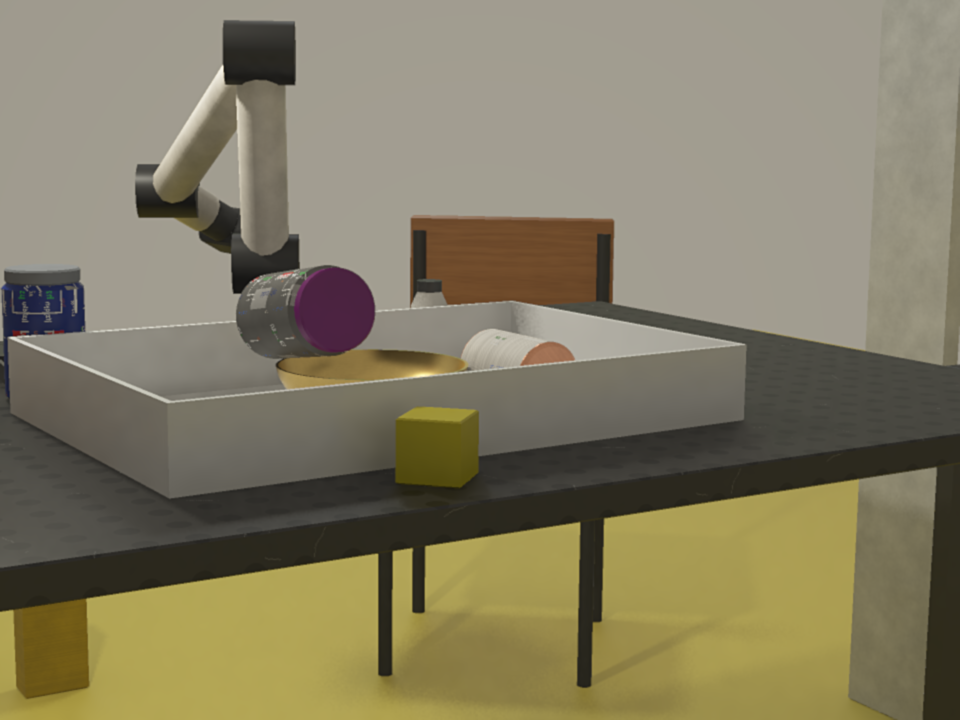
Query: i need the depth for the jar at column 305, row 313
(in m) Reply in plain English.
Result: The photo places the jar at column 305, row 313 at a depth of 1.42 meters.
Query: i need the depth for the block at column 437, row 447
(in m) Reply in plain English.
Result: The photo places the block at column 437, row 447 at a depth of 1.24 meters.
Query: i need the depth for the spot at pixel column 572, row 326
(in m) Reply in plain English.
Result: The photo places the spot at pixel column 572, row 326 at a depth of 1.74 meters.
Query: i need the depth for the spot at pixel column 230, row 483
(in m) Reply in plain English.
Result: The photo places the spot at pixel column 230, row 483 at a depth of 1.23 meters.
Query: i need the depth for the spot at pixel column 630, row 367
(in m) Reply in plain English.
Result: The photo places the spot at pixel column 630, row 367 at a depth of 1.44 meters.
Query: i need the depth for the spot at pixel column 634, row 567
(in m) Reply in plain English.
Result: The photo places the spot at pixel column 634, row 567 at a depth of 3.69 meters.
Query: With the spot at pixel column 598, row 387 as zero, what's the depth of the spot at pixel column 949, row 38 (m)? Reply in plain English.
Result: The additional distance from the camera to the spot at pixel column 949, row 38, beyond the spot at pixel column 598, row 387, is 1.13 meters.
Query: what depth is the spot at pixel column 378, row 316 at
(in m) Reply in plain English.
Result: The depth of the spot at pixel column 378, row 316 is 1.74 meters.
